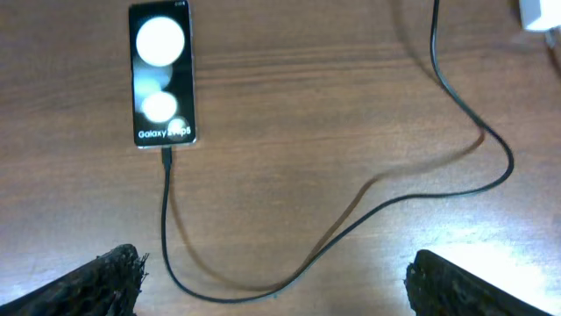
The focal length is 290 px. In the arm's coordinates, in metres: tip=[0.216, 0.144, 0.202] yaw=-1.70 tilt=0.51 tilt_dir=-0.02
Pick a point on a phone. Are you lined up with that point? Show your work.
Phone: pixel (164, 126)
Where the gripper would land: (290, 204)
Offset right in the picture ≈ -0.142 m
Offset up in the picture ≈ 0.083 m
Picture right, in the arm's axes = (cos(yaw), sin(yaw)) = (cos(-1.70), sin(-1.70)) = (-0.129, -0.992)
Picture up, in the arm's axes = (-sin(yaw), cos(yaw)) = (0.992, -0.129)
Move = offset right × picture right + offset up × picture up = -0.142 × (-0.129, -0.992) + 0.083 × (0.992, -0.129) = (0.101, 0.130) m
Goal = tip + move = (0.216, 0.144) + (0.101, 0.130) = (0.317, 0.274) m
Distance to move = √(0.101² + 0.130²) = 0.165 m
Lined up (within 0.02 m)? 0.165 ≥ 0.02, so no
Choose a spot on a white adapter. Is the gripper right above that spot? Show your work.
White adapter: pixel (538, 23)
Where the gripper would land: (290, 204)
Offset right in the picture ≈ 0.257 m
Offset up in the picture ≈ 0.190 m
Picture right, in the arm's axes = (cos(yaw), sin(yaw)) = (cos(-1.70), sin(-1.70)) = (-0.129, -0.992)
Picture up, in the arm's axes = (-sin(yaw), cos(yaw)) = (0.992, -0.129)
Move = offset right × picture right + offset up × picture up = 0.257 × (-0.129, -0.992) + 0.190 × (0.992, -0.129) = (0.155, -0.279) m
Goal = tip + move = (0.216, 0.144) + (0.155, -0.279) = (0.371, -0.135) m
Distance to move = √(0.155² + (-0.279)²) = 0.319 m
Lined up (within 0.02 m)? 0.319 ≥ 0.02, so no
